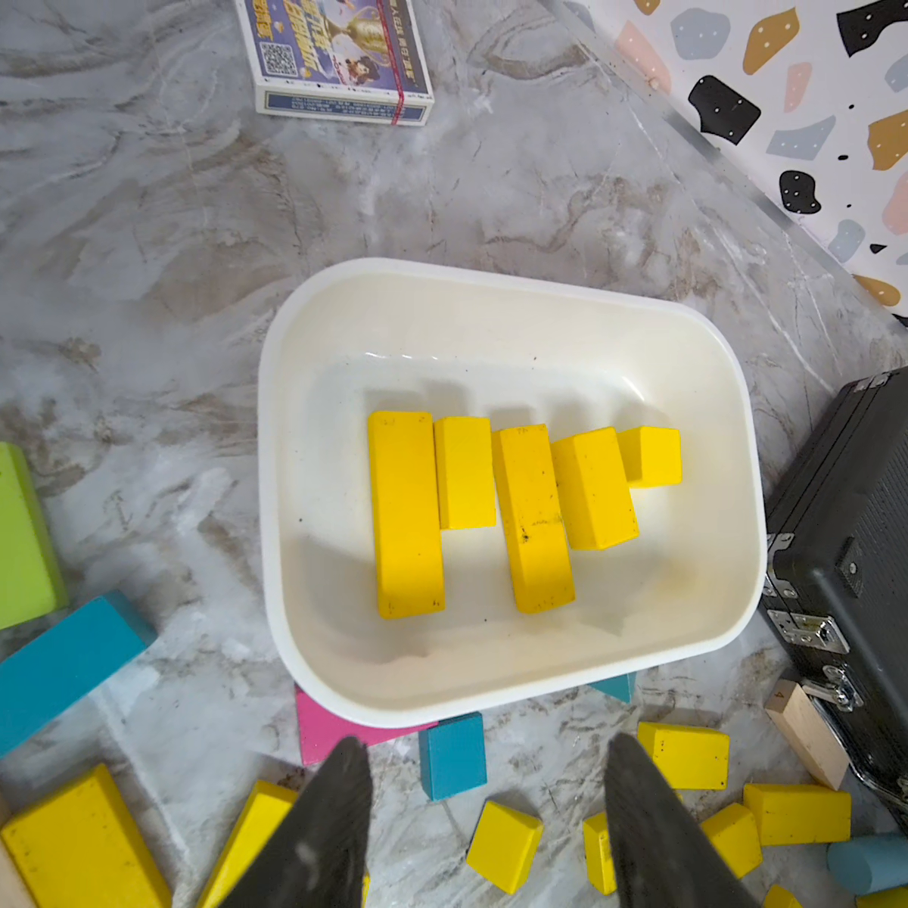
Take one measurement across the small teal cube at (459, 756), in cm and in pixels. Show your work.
True size ≈ 3.0 cm
Endpoints: (420, 760), (485, 754)
Size in the image = √((485 − 420)² + (760 − 754)²) = 65 px
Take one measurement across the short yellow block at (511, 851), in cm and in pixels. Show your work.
True size ≈ 2.9 cm
Endpoints: (473, 838), (533, 859)
Size in the image = √((533 − 473)² + (859 − 838)²) = 64 px
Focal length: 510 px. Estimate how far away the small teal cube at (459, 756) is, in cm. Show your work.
Depth = focal length × true size ÷ size in the image = 510 × 3.0 ÷ 65 = 23.5 cm
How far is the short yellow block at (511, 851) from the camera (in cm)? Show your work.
Depth = focal length × true size ÷ size in the image = 510 × 2.9 ÷ 64 = 23.1 cm
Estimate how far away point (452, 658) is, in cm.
22.7
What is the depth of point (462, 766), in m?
0.23
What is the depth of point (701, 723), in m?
0.32
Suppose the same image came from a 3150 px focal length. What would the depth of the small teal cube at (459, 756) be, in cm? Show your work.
Depth = focal length × true size ÷ size in the image = 3150 × 3.0 ÷ 65 = 145.4 cm
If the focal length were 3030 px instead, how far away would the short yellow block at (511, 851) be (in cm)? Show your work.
Depth = focal length × true size ÷ size in the image = 3030 × 2.9 ÷ 64 = 137.3 cm
